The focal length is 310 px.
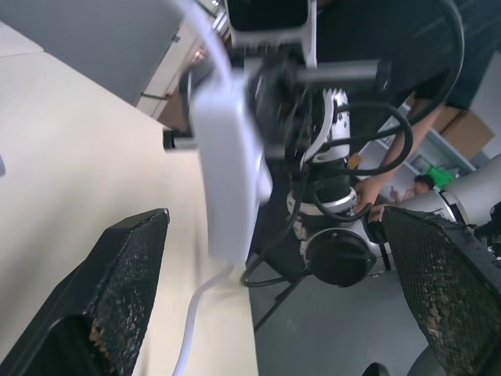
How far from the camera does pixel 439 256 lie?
0.07 metres

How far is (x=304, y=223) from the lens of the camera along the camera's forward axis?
0.32 m

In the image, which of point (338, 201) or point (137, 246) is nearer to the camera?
point (137, 246)

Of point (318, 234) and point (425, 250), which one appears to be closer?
point (425, 250)

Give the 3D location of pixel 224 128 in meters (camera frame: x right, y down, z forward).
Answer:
(-0.005, -0.013, 0.064)

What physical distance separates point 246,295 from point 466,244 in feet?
0.98

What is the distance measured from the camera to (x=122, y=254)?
6.7 centimetres

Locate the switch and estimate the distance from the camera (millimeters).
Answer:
(227, 180), 70 millimeters

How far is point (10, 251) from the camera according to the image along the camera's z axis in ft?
0.70

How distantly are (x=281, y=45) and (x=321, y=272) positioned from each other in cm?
23.8

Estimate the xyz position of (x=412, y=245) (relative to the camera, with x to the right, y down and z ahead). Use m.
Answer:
(0.044, 0.015, 0.084)

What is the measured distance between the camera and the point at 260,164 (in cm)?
7.5

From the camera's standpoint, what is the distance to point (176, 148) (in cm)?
16.4

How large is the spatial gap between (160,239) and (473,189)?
0.31m

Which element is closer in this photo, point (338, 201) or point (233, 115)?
point (233, 115)

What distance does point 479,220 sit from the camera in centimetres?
28.2

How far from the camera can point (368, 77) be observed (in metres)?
0.12

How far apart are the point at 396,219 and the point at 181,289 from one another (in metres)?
0.24
